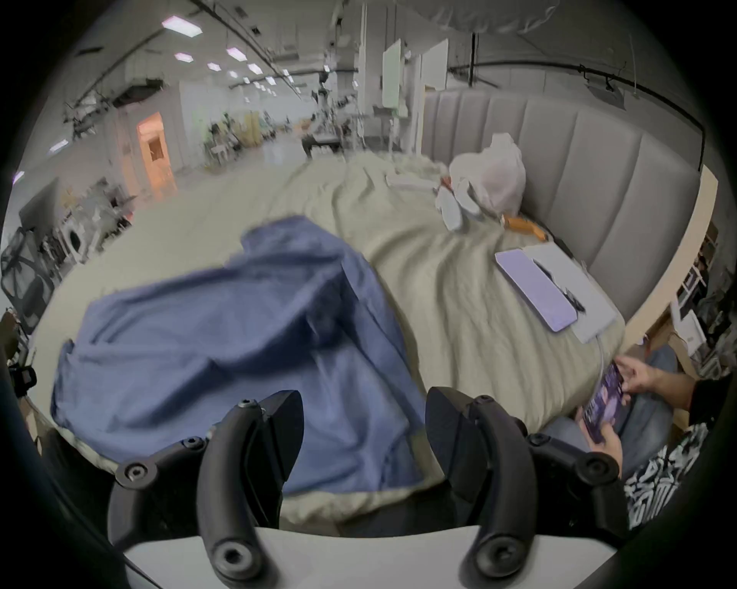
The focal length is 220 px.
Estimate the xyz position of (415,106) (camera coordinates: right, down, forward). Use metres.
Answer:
(0.707, -2.890, 2.471)

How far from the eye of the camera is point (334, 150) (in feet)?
10.465

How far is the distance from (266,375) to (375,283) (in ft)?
0.518

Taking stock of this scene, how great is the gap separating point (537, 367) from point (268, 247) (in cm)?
40.5

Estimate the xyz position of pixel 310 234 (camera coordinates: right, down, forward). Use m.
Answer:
(-0.098, -0.101, 0.348)

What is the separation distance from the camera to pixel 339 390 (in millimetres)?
175

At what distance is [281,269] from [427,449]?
0.895ft

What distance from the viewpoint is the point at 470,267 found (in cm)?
31.0

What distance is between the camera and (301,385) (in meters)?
0.186

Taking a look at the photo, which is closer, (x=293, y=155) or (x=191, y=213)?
(x=191, y=213)

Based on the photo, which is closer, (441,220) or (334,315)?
(334,315)

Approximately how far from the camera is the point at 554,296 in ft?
0.853

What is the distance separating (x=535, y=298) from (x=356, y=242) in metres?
0.292

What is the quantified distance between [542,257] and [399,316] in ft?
1.056

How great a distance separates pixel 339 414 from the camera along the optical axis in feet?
0.528

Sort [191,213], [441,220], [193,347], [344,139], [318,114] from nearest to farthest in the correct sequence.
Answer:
[193,347], [441,220], [191,213], [318,114], [344,139]

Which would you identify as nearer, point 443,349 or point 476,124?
point 443,349

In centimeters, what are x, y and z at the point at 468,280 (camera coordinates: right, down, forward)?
(14.3, -2.1, 29.1)

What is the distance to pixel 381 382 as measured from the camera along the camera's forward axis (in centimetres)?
18.0

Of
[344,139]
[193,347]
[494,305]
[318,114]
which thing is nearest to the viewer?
[193,347]

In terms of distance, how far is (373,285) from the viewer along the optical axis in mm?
256

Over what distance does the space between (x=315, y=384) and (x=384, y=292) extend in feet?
0.415

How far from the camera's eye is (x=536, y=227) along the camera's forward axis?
1.360 feet
